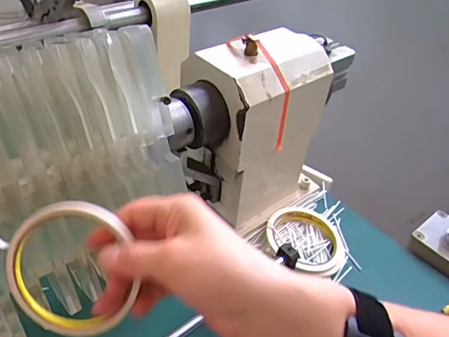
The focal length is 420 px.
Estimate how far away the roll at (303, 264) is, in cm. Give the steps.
Opposite edges: (267, 241), (342, 241)
True size: about 8.9 cm
Apparent size = 342 - 267 = 75 px
Depth = focal length * true size / apparent size = 420 * 8.9 / 75 = 49.8 cm
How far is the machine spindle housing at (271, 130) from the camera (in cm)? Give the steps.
Opposite edges: (321, 36), (240, 230)
True size: about 24.9 cm
Apparent size = sqrt((321 - 240)^2 + (230 - 36)^2) = 210 px
Depth = focal length * true size / apparent size = 420 * 24.9 / 210 = 49.8 cm
